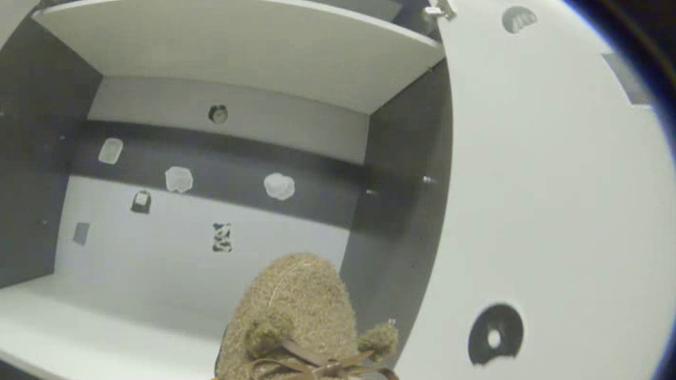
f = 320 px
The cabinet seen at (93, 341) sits 215 millimetres from the camera.
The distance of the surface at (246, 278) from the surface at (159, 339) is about 183 millimetres.
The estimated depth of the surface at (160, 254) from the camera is 411 millimetres.
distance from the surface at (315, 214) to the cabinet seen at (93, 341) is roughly 380 millimetres
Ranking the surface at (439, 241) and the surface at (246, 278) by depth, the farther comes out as the surface at (246, 278).
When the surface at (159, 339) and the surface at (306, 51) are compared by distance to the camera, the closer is the surface at (159, 339).
